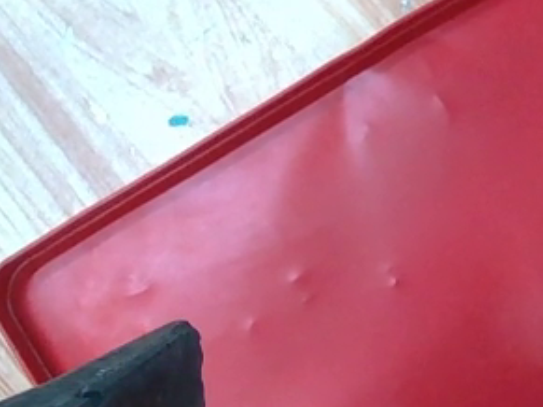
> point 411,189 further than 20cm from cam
yes
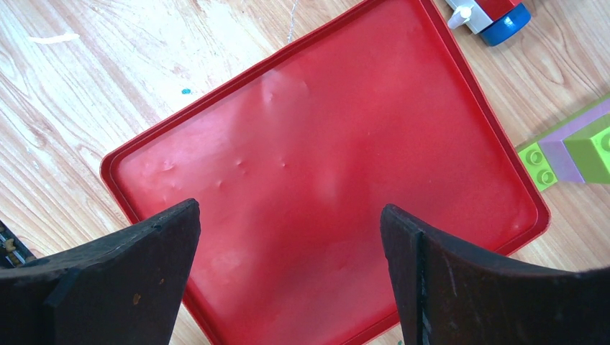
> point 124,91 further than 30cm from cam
no
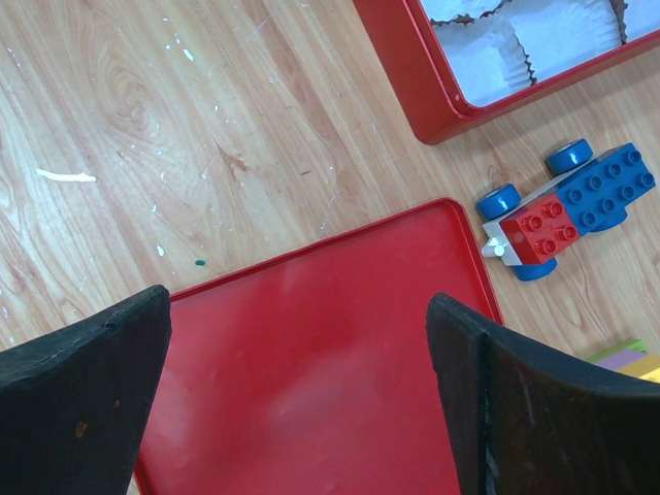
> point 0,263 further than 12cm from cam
yes
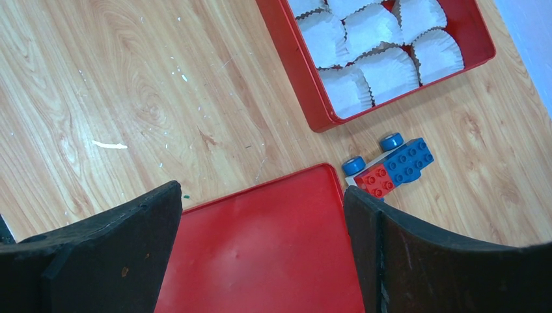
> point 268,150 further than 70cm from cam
no
